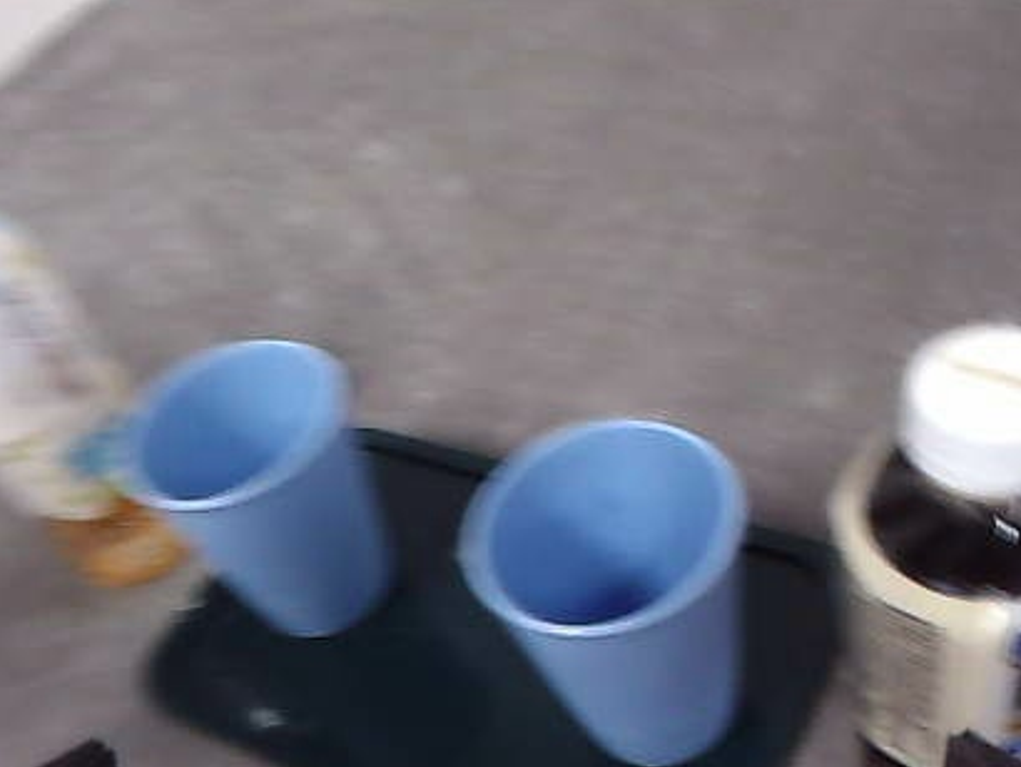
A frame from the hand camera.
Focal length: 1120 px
will need to grip the blue cup at (598, 546), how wide is it
(in cm)

8 centimeters

Looking at this photo, what's the depth of the blue cup at (598, 546)? (in cm)

40 centimeters

In this picture, how far from the camera is the bottle at (992, 534)? (in cm)

22 centimeters

